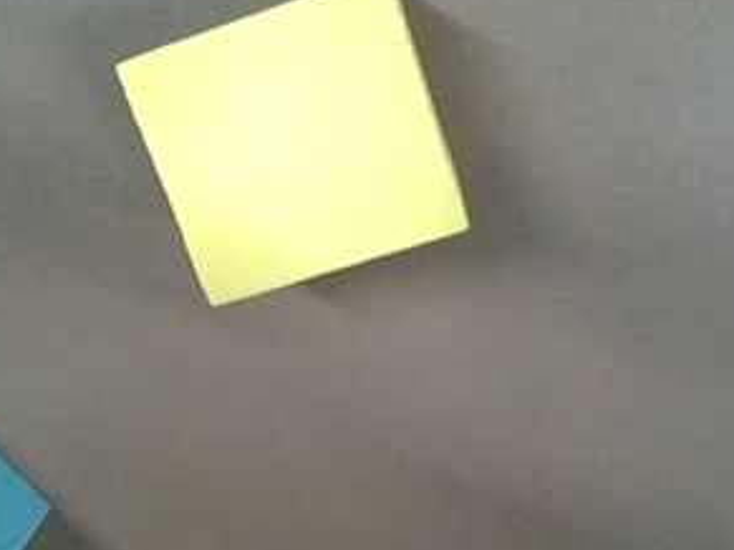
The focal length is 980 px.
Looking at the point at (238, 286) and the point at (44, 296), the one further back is the point at (44, 296).
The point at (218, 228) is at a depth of 22.6 cm.
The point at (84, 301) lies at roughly 29.7 cm from the camera.
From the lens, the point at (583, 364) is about 29.0 cm away.
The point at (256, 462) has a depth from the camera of 30.6 cm.
